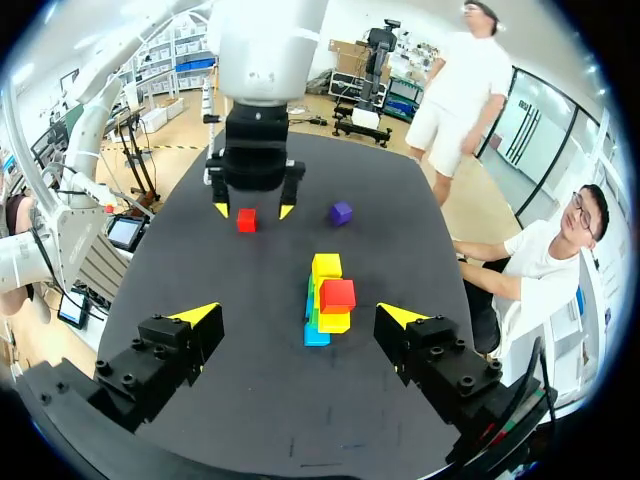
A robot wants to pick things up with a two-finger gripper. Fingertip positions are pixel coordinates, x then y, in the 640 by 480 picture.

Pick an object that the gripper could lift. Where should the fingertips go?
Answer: [[325, 218], [353, 213]]

